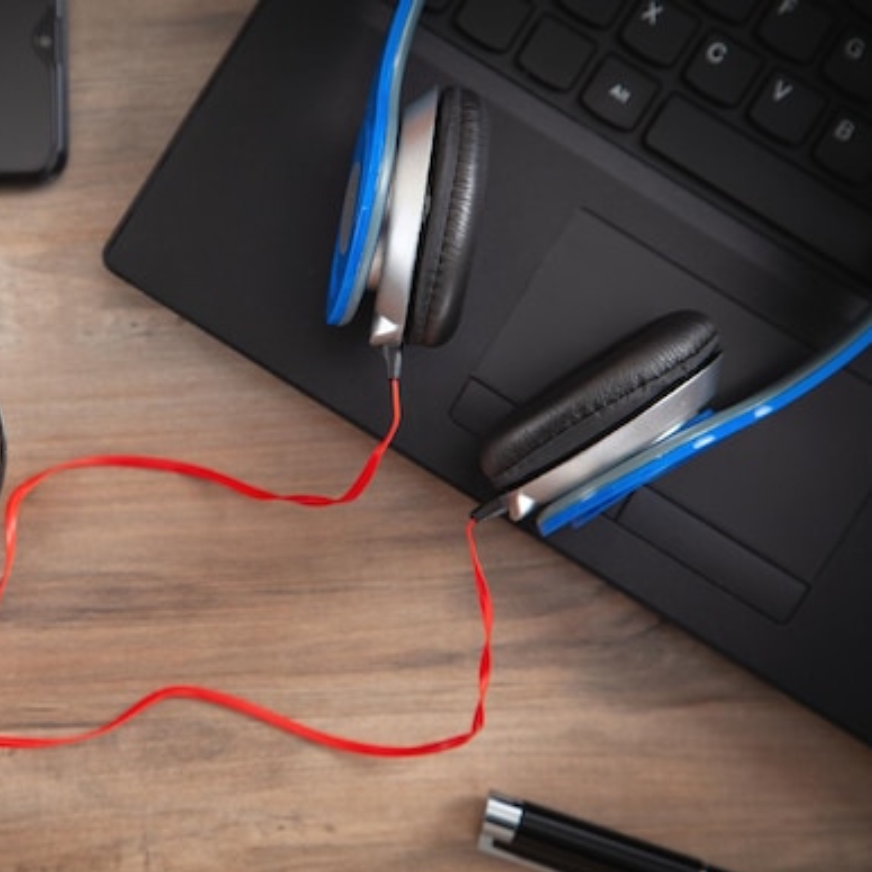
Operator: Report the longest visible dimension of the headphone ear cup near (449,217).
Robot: around 0.066 m
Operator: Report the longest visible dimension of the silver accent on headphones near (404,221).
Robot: around 0.066 m
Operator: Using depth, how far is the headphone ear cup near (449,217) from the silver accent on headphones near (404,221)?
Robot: around 0.011 m
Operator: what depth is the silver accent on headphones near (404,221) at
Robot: around 0.504 m
